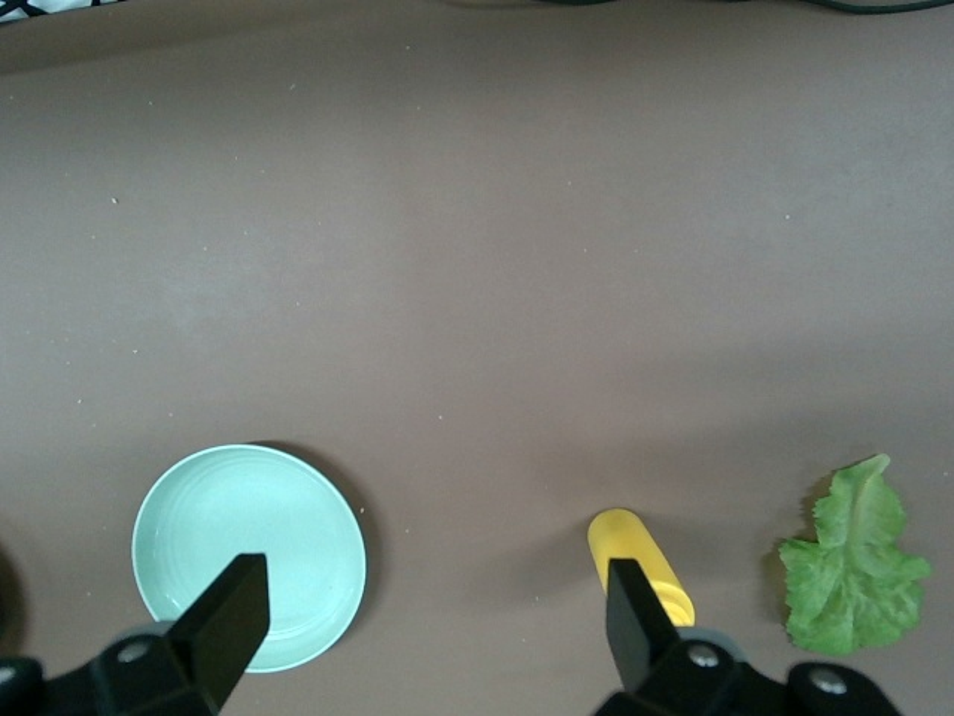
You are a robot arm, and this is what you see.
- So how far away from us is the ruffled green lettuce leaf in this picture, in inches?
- 18.2 in or so.
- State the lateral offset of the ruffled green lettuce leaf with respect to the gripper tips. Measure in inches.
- 12.4 in right, approximately.
